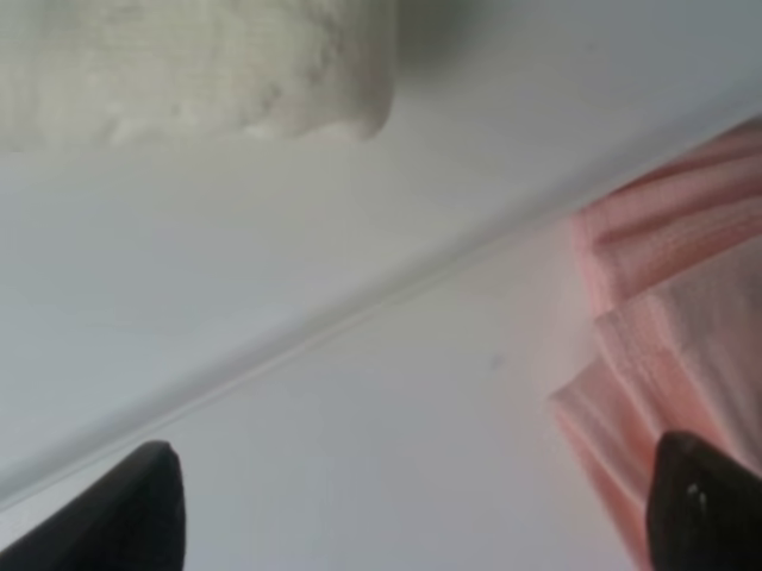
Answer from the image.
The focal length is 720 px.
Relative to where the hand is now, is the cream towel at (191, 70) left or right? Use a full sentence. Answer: The cream towel at (191, 70) is positioned to the gripper's left.
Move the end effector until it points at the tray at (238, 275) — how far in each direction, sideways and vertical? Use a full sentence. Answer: The horizontal and vertical correction to target the tray at (238, 275) is 4 centimetres left and 0 centimetres up.
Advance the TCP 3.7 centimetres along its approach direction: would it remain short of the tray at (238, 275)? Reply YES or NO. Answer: YES
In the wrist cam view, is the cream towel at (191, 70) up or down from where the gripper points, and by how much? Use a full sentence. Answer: In the gripper's frame, the cream towel at (191, 70)'s up/down displacement from the approach line is 6 centimetres up.
